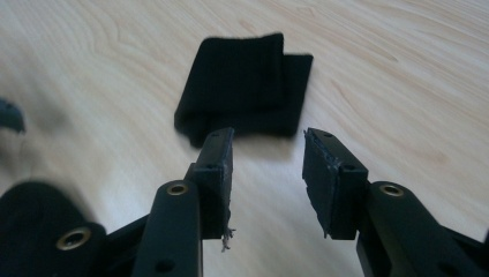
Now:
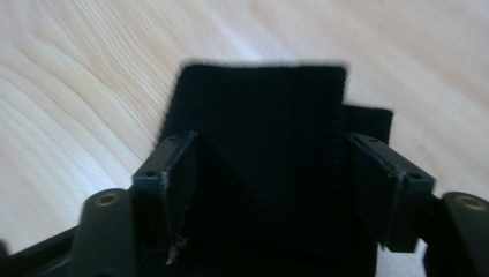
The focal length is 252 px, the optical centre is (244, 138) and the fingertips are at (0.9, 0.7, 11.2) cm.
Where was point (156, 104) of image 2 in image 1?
[186, 68]
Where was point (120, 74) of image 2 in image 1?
[166, 56]
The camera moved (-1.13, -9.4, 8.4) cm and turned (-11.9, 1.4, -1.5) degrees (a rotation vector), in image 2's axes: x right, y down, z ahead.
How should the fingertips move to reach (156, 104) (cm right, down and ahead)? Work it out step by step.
Same point in image 1: (186, 68)
Lens distortion: small
Corrected for the turn = (186, 68) rotated by (11.9, -1.4, 1.5) degrees = (177, 5)
Disparity in y = 5 − 104 = -99 px
Pixels from centre = 5 − 138 = -133 px
Depth = (focal length × move down − pixels from centre × move ahead) ÷ disparity = (252 × (-9.4) − (-133) × 8.4) ÷ (-99) = (-2368.8 − (-1117.2)) ÷ (-99) = -1251.6 ÷ (-99) = 12.6 cm
Right of the camera = (x − centre x) × depth ÷ focal length = (156 − 244) × 12.6 ÷ 252 = -4.4 cm
Down from the camera = (y − centre y) × depth ÷ focal length = (104 − 138) × 12.6 ÷ 252 = -1.7 cm
From the fingertips = (right, down, depth) − fingertips = (-4.4, -1.7, 12.6) − (0.9, 0.7, 11.2) = (-5.3, -2.4, 1.4) cm
If I closed now, would that point be between the fingertips? no
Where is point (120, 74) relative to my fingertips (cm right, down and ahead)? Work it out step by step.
Same point in image 1: (166, 56)
Lens distortion: small
Corrected for the turn = (166, 56) rotated by (11.9, -1.4, 1.5) degrees = (154, -10)
Disparity in y = -10 − 74 = -84 px
Pixels from centre = -10 − 138 = -148 px
Depth = (focal length × move down − pixels from centre × move ahead) ÷ disparity = (252 × (-9.4) − (-148) × 8.4) ÷ (-84) = (-2368.8 − (-1243.2)) ÷ (-84) = -1125.6 ÷ (-84) = 13.4 cm
Right of the camera = (x − centre x) × depth ÷ focal length = (120 − 244) × 13.4 ÷ 252 = -6.6 cm
Down from the camera = (y − centre y) × depth ÷ focal length = (74 − 138) × 13.4 ÷ 252 = -3.4 cm
From the fingertips = (right, down, depth) − fingertips = (-6.6, -3.4, 13.4) − (0.9, 0.7, 11.2) = (-7.5, -4.1, 2.2) cm
If I closed now, would that point be between the fingertips? no
